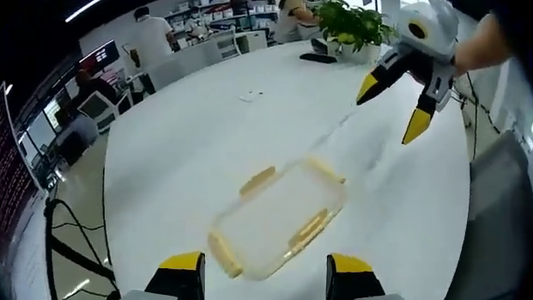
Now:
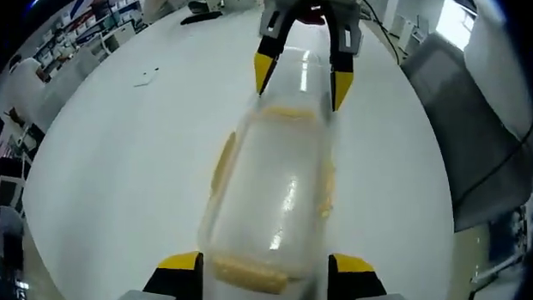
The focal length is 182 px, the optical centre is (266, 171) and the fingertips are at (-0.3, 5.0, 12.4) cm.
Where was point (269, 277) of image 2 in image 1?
[231, 261]
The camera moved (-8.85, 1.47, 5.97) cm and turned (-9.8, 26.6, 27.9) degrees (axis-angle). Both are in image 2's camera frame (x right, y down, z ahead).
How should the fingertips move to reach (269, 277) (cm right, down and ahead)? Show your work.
Match in image 1: (231, 261)
Lens distortion: large, but it mostly cancels out here
Corrected for the turn = (231, 261) rotated by (9.8, -26.6, -27.9) degrees = (186, 263)
Shift in x = 186 - 269 = -83 px
Pixels from centre = 186 - 266 = -80 px
Depth = (focal length * move right - pixels from centre * move ahead) / shift = (182 * (-8.85) - (-80) * 5.97) / (-83) = (-1610.7 - (-477.6)) / (-83) = -1133.1 / (-83) = 13.7 cm
Right of the camera ~ 0.3 cm
Down from the camera ~ 9.0 cm
Offset = (right, down, depth) - fingertips = (0.3, 9.0, 13.7) - (-0.3, 5.0, 12.4) = (0.6, 4.0, 1.3) cm
Would closing now pinch that exact spot? no
